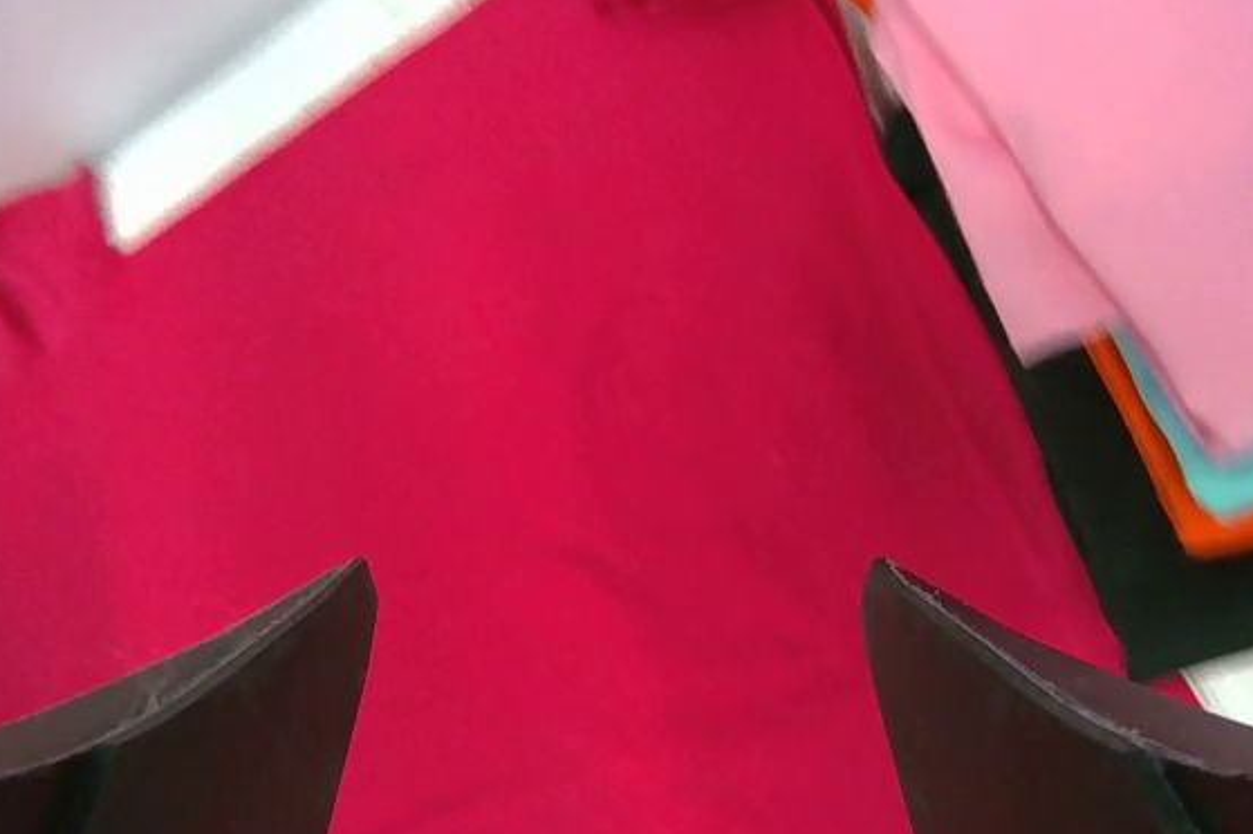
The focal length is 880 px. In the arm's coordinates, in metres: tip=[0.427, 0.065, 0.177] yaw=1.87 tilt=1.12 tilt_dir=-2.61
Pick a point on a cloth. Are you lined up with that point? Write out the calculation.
Cloth: pixel (1151, 191)
Spot straight below the gripper: (827, 609)
Offset right in the image ≈ 0.095 m
Offset up in the image ≈ 0.087 m
Image right, in the arm's axes = (cos(yaw), sin(yaw)) = (cos(1.87), sin(1.87)) = (-0.295, 0.956)
Image up, in the arm's axes = (-sin(yaw), cos(yaw)) = (-0.956, -0.295)
Move = offset right × image right + offset up × image up = 0.095 × (-0.295, 0.956) + 0.087 × (-0.956, -0.295) = (-0.111, 0.065) m
Target = tip + move = (0.427, 0.065) + (-0.111, 0.065) = (0.316, 0.130) m
Length of the move = √((-0.111)² + 0.065²) = 0.129 m
Lined up (within 0.02 m)? 0.129 ≥ 0.02, so no
